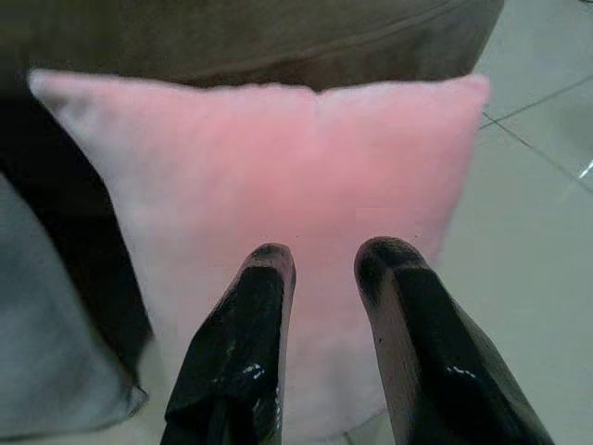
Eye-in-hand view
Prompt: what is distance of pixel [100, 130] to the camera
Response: about 8.3 in

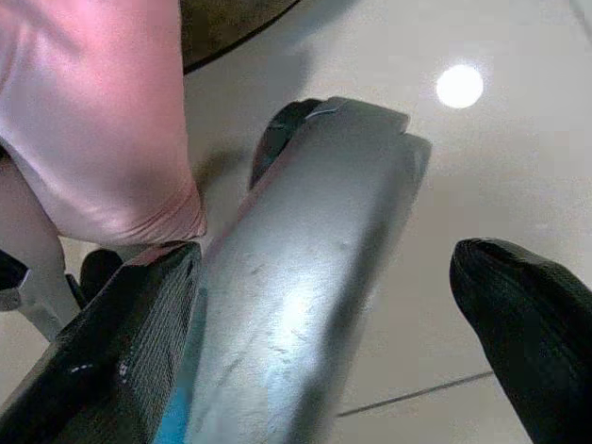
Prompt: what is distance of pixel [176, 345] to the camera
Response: about 3.3 in

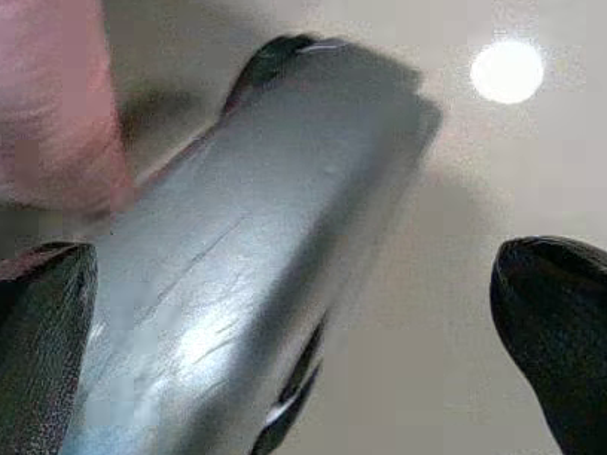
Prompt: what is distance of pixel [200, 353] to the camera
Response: about 5.1 in

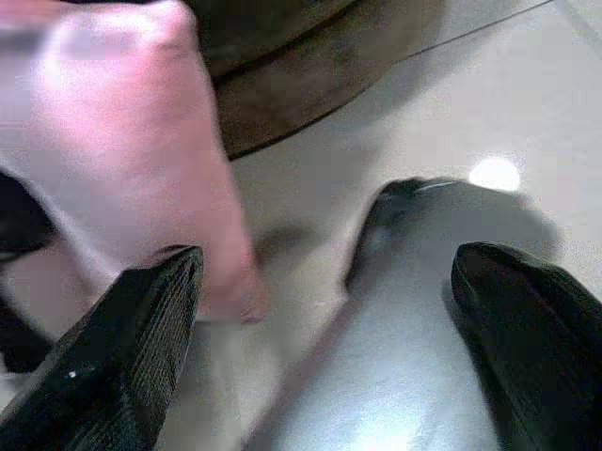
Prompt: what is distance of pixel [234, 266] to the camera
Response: about 15.0 in

